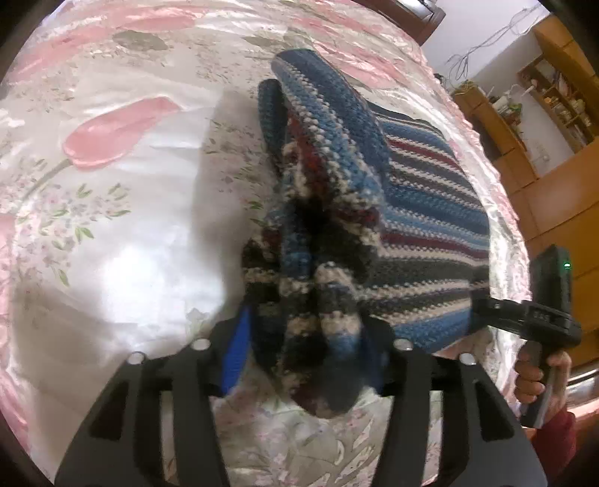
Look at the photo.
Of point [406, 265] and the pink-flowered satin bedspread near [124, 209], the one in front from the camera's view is the pink-flowered satin bedspread near [124, 209].
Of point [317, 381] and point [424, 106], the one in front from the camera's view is point [317, 381].
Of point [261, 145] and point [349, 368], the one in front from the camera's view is point [349, 368].
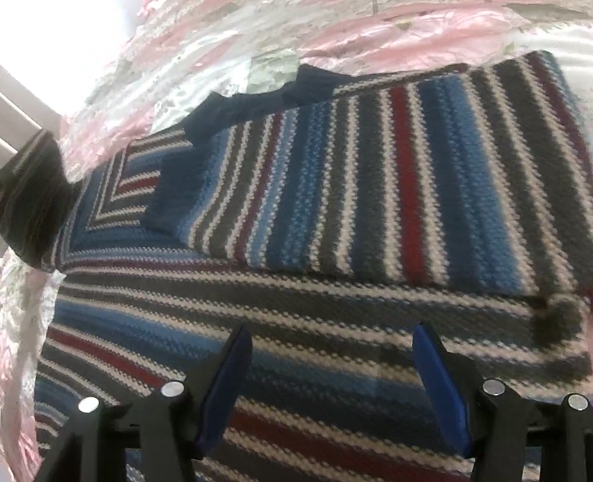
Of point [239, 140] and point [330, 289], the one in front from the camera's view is point [330, 289].
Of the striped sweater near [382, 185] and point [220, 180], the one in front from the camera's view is the striped sweater near [382, 185].
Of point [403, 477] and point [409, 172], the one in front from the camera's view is point [403, 477].
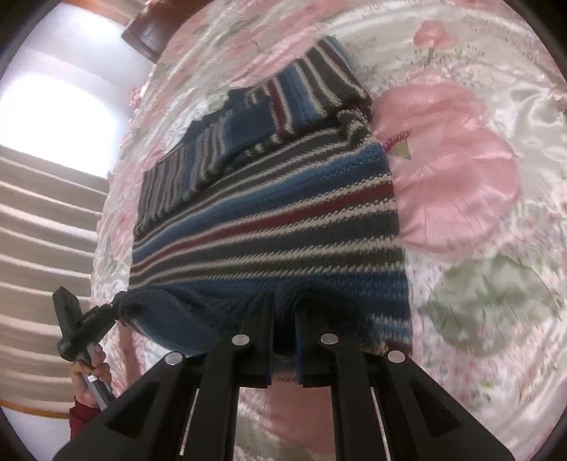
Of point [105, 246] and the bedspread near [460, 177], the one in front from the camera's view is the bedspread near [460, 177].
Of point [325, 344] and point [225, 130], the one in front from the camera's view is point [325, 344].
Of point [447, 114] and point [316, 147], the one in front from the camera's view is point [447, 114].
